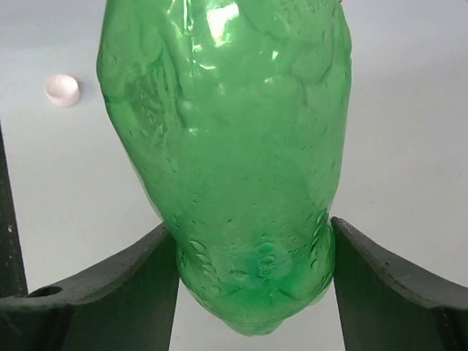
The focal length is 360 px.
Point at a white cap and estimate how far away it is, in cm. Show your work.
Pixel: (62, 87)
Edges: (44, 90), (79, 90)
Apparent span = 79 − 44 = 35 px
Real span ≈ 3.3 cm
Depth = focal length × real span / apparent span = 360 × 3.3 / 35 = 33.9 cm
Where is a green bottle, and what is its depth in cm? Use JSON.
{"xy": [224, 59], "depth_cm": 7.2}
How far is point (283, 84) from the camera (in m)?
0.077
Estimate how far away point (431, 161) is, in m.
0.431
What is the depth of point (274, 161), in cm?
8.6
